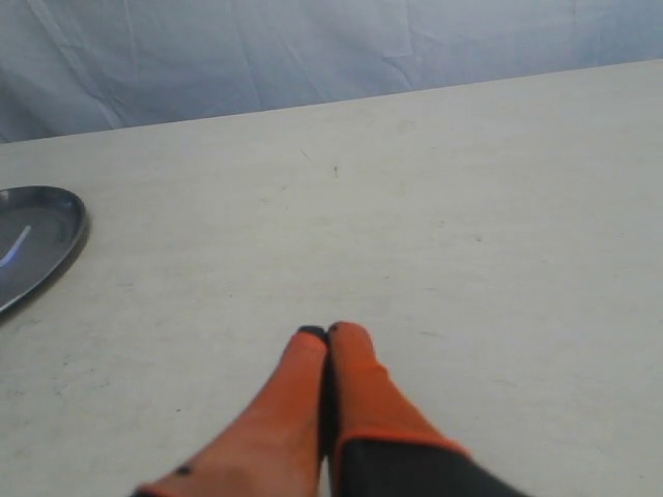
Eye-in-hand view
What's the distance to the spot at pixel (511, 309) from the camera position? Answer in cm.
Roughly 33 cm from the viewpoint.
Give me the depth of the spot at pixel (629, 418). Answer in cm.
26 cm from the camera.
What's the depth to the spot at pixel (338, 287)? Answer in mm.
381 mm from the camera.
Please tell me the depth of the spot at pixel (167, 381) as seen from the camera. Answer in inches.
13 in.
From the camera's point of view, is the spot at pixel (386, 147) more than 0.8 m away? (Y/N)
N
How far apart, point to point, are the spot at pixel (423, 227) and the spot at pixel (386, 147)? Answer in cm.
Around 15 cm, point to point.
